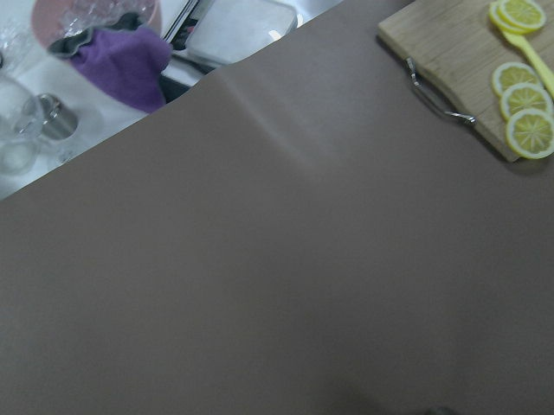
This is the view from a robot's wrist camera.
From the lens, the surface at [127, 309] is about 14.0 inches away.
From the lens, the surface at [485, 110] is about 15.1 inches away.
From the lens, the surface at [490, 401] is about 12.0 inches away.
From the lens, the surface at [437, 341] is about 12.8 inches away.
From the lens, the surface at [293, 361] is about 12.9 inches away.
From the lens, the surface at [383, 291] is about 13.5 inches away.
